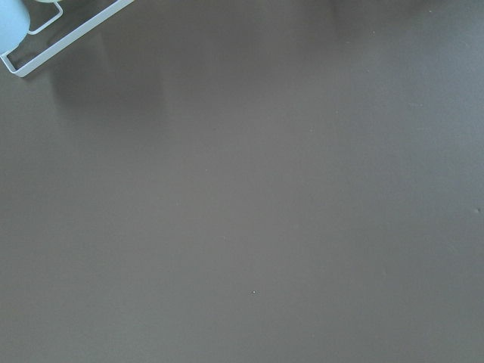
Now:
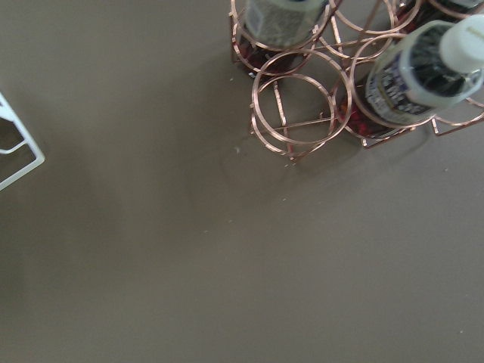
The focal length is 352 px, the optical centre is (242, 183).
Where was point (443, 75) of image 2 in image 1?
out of view
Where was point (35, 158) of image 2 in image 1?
out of view
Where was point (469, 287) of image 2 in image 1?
out of view
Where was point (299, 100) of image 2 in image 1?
out of view
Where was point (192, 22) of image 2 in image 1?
out of view
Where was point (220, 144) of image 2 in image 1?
out of view
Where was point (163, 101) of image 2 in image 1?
out of view
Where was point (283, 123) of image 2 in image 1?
out of view
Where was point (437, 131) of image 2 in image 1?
out of view
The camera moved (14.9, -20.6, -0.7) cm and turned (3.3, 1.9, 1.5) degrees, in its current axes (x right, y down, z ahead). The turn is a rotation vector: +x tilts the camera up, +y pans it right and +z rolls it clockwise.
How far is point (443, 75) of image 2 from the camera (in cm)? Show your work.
In image 1: out of view, so can't triangulate
Estimated depth ≈ 23.7 cm
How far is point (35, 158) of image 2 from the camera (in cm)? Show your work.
In image 1: out of view, so can't triangulate
Estimated depth ≈ 40.7 cm
